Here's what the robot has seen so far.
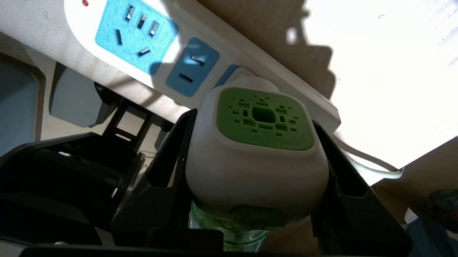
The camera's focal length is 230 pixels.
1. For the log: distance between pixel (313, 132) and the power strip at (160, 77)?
Around 3.7 inches, point to point.
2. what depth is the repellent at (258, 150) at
The camera is 2.9 inches from the repellent at (258, 150).
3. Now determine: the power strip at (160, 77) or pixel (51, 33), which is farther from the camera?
Pixel (51, 33) is further.
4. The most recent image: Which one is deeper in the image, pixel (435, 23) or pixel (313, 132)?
Pixel (435, 23), by depth.
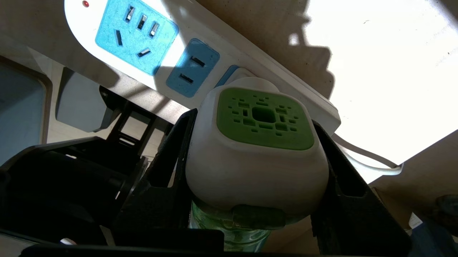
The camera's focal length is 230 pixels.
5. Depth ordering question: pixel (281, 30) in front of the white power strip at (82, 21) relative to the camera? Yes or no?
no
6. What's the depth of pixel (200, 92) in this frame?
Its depth is about 5.5 inches.
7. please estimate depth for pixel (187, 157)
Around 3.2 inches.
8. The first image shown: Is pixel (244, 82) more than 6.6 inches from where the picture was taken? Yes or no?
no
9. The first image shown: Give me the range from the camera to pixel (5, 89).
It's roughly 36.7 inches from the lens.
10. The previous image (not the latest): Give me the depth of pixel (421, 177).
It's 51.8 inches away.
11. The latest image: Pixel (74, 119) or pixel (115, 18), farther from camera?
Pixel (74, 119) is the farther one.
